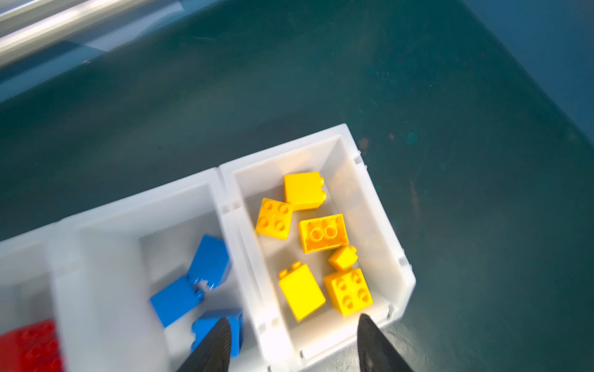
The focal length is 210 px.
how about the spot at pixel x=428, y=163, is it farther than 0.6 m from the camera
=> no
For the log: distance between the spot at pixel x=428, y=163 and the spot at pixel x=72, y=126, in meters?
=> 0.439 m
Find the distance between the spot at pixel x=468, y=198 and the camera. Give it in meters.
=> 0.263 m
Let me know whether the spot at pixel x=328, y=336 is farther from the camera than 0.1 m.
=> yes
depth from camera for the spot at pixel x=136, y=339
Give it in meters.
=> 0.175 m
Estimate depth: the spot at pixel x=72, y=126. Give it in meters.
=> 0.246 m
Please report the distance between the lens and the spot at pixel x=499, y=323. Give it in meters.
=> 0.237 m
